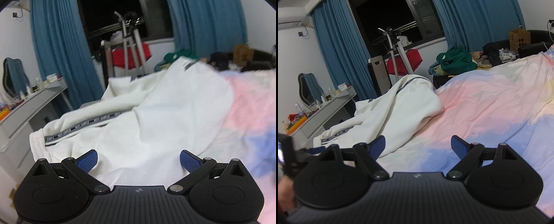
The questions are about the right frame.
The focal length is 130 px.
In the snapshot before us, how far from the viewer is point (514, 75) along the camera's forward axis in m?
0.454

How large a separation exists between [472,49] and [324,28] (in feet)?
8.885

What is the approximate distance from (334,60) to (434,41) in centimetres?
180.2

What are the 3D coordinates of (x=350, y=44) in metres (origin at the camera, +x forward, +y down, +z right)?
(1.750, -1.089, -1.153)

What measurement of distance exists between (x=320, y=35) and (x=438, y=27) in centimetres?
221.0

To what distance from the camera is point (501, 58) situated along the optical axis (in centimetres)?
121.7

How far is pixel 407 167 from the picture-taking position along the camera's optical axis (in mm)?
289

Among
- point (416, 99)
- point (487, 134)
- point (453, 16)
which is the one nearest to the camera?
point (487, 134)

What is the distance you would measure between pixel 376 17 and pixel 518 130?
8.298ft

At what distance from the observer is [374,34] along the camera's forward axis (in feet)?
6.541

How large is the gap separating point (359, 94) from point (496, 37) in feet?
8.249

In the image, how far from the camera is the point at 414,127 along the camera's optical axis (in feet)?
1.236

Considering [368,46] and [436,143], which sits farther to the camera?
[368,46]

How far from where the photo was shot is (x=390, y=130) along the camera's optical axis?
0.390 m

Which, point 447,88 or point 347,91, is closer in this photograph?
point 447,88

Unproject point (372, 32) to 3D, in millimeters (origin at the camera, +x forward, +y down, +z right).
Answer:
(1964, -1427, -864)

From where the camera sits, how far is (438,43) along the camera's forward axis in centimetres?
171.3

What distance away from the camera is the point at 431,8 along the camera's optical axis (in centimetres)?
157.2

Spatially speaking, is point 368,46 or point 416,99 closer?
point 416,99

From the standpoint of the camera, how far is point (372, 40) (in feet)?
6.805

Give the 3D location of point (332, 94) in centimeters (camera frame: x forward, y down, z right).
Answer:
(180.3, -25.5, -145.1)

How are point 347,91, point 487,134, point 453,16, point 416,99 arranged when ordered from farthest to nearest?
point 347,91
point 453,16
point 416,99
point 487,134

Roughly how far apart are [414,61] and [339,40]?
154.0 cm
